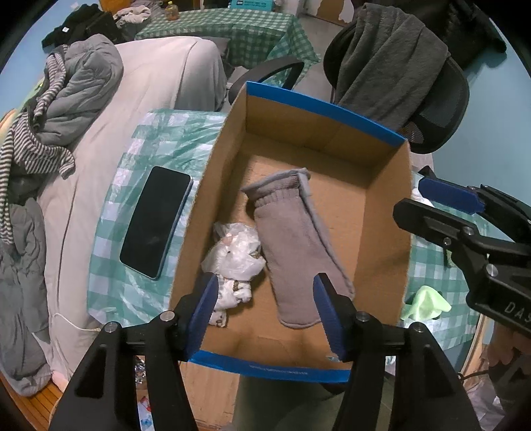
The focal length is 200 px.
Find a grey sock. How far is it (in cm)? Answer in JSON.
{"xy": [292, 245], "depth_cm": 23.8}
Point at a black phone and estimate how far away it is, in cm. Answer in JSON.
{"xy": [155, 220], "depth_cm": 26.5}
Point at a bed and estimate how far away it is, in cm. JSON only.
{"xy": [110, 109], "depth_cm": 55.3}
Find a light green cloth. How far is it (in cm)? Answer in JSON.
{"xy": [426, 303], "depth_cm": 24.5}
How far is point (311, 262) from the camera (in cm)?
24.9
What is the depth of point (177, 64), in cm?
61.7
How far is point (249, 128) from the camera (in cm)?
29.1
